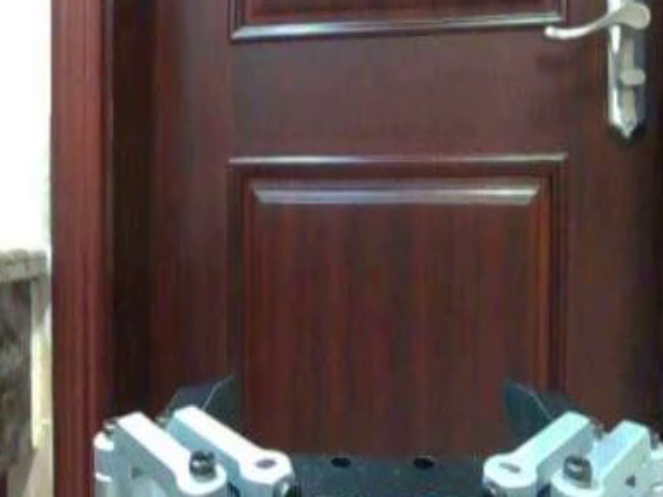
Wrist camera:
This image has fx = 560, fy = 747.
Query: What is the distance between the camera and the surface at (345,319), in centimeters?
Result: Its depth is about 78 cm.
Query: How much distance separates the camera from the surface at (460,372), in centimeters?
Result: About 75 cm from the camera.
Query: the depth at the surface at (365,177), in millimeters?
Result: It's about 764 mm away.
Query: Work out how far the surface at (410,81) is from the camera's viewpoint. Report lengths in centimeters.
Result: It's 75 cm away.
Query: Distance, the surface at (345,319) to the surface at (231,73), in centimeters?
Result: The distance is about 31 cm.
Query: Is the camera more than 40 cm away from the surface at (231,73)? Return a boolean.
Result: True
